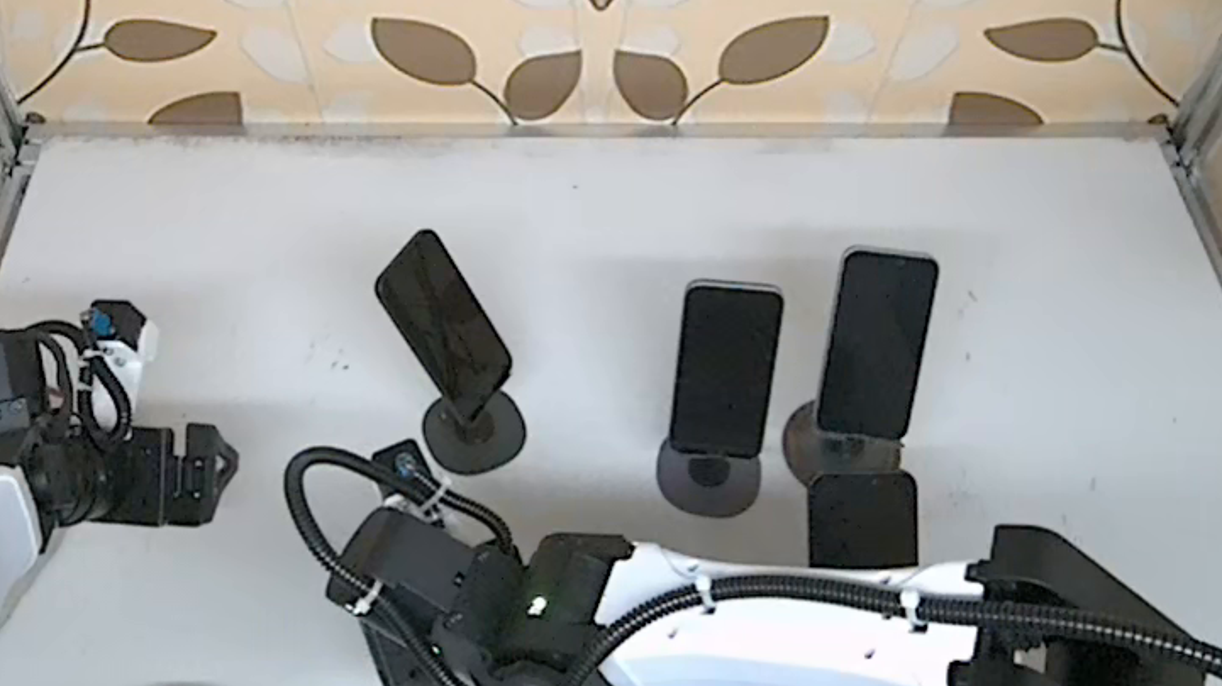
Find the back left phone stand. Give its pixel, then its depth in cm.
(478, 444), 101.7 cm
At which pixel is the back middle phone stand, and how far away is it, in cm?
(712, 483), 98.8 cm
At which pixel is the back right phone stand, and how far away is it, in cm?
(814, 451), 99.4 cm
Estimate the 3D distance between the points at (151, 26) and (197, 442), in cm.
48.8
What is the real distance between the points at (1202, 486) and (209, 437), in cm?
76.5
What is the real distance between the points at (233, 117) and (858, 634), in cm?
91.4
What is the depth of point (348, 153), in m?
1.218
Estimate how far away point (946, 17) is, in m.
1.162
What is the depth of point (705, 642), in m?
0.560
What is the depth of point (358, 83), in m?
1.215
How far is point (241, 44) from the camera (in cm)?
118.9
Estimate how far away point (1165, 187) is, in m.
1.189
